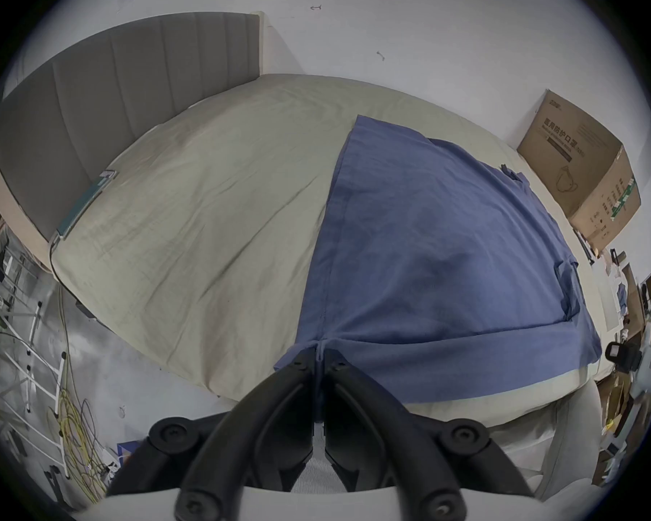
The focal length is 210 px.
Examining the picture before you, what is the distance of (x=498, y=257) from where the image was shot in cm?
20.5

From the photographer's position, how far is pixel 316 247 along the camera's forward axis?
18.2 centimetres

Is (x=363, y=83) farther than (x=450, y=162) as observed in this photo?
Yes

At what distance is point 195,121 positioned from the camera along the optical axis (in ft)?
1.120

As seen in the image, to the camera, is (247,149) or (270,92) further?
(270,92)

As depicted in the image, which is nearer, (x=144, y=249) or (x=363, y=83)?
(x=144, y=249)

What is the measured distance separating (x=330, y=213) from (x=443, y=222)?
13.5 centimetres

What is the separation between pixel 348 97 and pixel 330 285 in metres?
0.606

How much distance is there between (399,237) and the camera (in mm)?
196

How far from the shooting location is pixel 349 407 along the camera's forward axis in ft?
0.215

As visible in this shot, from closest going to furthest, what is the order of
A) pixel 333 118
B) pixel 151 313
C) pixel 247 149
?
pixel 151 313 < pixel 247 149 < pixel 333 118

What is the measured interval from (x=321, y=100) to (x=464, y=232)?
1.591 feet

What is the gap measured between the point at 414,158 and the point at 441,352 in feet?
0.961

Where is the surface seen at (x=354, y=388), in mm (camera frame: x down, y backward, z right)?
(49, -69, 11)

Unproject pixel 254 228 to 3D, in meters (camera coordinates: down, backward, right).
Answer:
(-0.031, -0.188, -0.068)

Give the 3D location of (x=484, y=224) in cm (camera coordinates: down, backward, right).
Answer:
(-5.2, -23.4, 22.6)

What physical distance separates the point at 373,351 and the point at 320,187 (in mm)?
181

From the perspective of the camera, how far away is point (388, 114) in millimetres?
439

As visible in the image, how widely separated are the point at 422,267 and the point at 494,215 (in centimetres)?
20.7

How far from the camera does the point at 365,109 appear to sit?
43.2 centimetres

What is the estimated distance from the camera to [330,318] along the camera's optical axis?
0.144 metres

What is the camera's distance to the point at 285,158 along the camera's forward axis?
0.849 ft

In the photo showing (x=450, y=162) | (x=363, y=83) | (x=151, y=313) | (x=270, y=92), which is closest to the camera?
(x=151, y=313)
